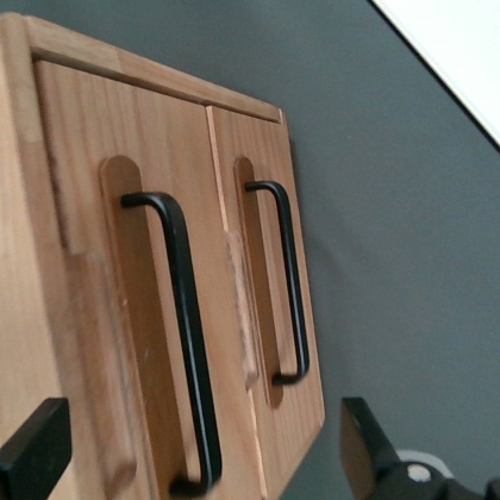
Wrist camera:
Determine the axial distance between the fingertips and the handle at (167, 206).
~81 mm.
how far left-right is the handle at (167, 206) relative to the hand
Left 21 mm.
on the wrist cam picture how far up or down is the handle at (167, 206) from where the fingers aim
Up 64 mm.
